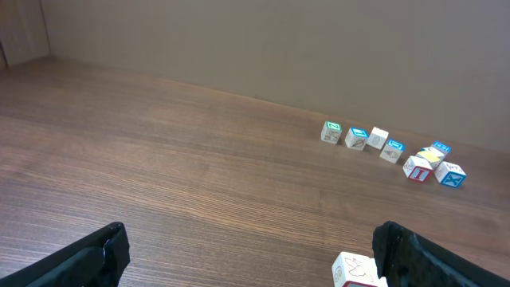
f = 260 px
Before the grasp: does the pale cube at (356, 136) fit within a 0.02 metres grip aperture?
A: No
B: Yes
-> A
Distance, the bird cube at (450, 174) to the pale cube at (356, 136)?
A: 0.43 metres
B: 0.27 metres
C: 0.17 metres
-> C
